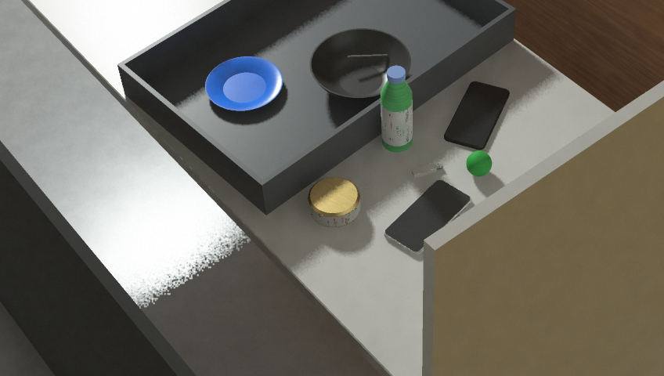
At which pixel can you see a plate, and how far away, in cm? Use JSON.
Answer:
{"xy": [243, 83], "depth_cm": 215.3}

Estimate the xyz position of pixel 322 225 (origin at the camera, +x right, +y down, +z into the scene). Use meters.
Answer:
(-0.015, 0.060, 1.929)

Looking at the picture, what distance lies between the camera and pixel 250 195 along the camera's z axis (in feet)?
6.423

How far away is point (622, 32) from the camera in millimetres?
2151

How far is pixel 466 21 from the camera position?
2.238 meters

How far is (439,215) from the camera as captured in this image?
1.925 metres

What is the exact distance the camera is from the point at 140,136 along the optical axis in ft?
10.900

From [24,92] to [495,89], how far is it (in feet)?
5.916

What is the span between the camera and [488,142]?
203.5cm

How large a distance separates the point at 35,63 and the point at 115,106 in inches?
12.90

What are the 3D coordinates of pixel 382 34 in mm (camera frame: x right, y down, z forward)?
(92, -279, 2159)

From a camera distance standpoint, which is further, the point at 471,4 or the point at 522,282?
the point at 471,4

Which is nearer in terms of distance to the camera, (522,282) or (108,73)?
(522,282)

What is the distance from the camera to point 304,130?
6.801 ft

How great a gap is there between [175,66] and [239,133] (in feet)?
0.711

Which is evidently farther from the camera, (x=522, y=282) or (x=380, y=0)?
(x=380, y=0)

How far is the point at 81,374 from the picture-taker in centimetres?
242.1

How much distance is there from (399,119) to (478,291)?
0.521 meters
